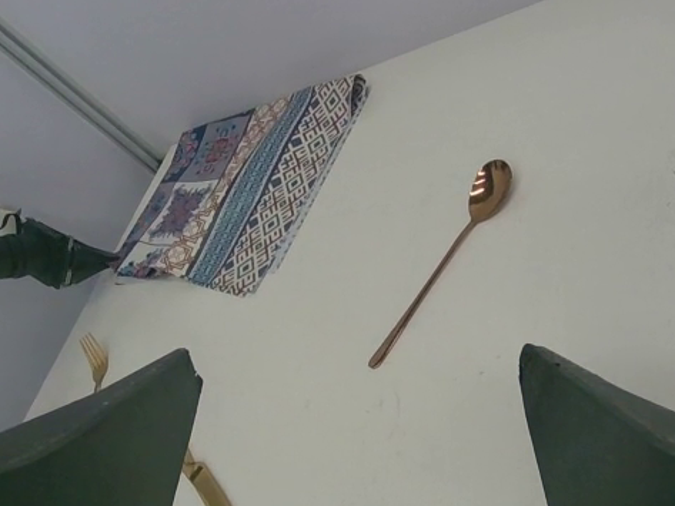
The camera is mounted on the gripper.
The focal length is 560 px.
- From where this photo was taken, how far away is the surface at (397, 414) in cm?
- 41.4 centimeters.
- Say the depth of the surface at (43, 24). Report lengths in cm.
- 86.6 centimeters.
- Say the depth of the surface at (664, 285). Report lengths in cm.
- 34.7 centimeters.
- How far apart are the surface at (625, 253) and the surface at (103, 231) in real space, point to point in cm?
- 85.9 centimeters.
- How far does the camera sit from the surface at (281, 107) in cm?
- 80.2 centimeters.
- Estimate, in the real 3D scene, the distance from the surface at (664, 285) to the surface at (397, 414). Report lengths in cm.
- 20.5 centimeters.
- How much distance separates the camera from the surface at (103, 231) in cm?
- 98.5 centimeters.
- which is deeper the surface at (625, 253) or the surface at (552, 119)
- The surface at (552, 119).
